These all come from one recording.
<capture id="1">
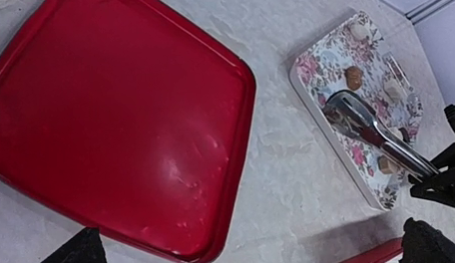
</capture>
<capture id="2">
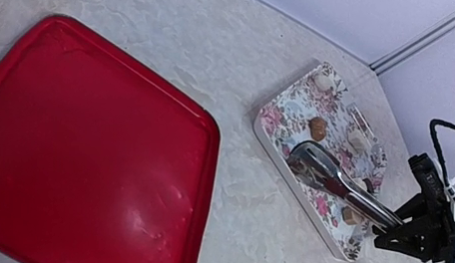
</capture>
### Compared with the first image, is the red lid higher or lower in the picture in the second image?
Lower

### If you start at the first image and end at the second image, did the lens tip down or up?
Up

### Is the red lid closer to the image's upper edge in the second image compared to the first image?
No

